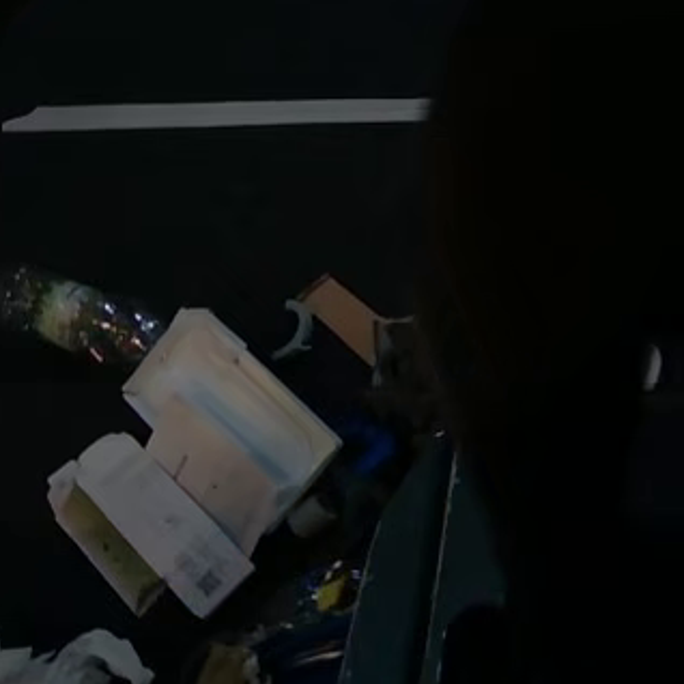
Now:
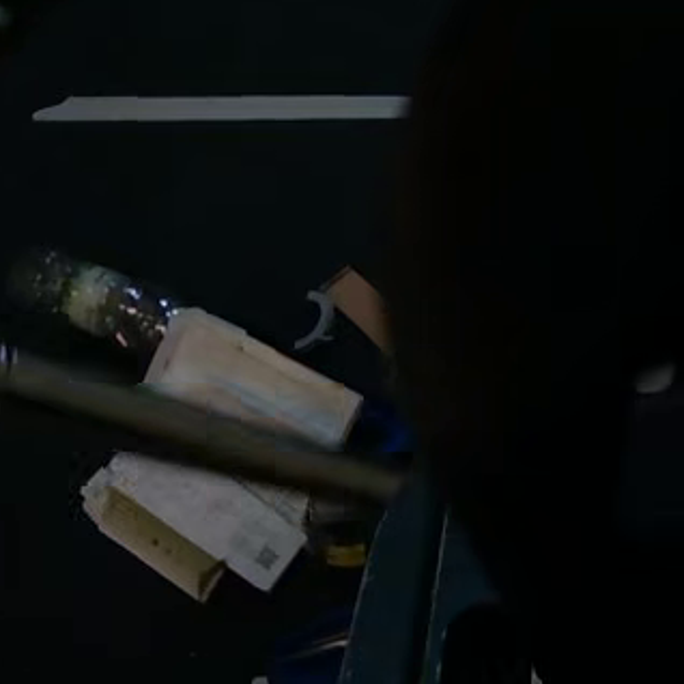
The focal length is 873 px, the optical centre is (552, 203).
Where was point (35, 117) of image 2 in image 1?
[4, 127]
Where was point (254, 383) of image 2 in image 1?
[231, 398]
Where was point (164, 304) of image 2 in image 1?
[138, 318]
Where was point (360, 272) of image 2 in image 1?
[338, 279]
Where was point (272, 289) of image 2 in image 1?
[248, 299]
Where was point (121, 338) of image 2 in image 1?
[95, 353]
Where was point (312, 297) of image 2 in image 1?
[290, 306]
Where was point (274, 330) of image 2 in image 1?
[251, 341]
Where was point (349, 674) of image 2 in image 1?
on the gripper
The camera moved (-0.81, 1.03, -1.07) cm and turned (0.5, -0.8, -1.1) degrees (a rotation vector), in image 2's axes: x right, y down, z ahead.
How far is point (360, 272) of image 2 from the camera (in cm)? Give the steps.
Match in image 1: (338, 279)
Lens distortion: small
With the camera's turn undone = (338, 279) rotated by (-0.5, 0.8, 1.1) degrees = (349, 282)
Disparity in x = 349 - 360 = -11 px
Pixels from centre = 349 - 552 = -203 px
Depth = (focal length * move right - pixels from centre * move ahead) / disparity = (873 * (-0.81) - (-203) * (-1.07)) / (-11) = (-707.13 - 217.21) / (-11) = -924.34 / (-11) = 84.0 cm
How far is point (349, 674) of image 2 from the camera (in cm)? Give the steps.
Match in image 1: it moves with the camera, so can't triangulate
Depth ~ 5.9 cm
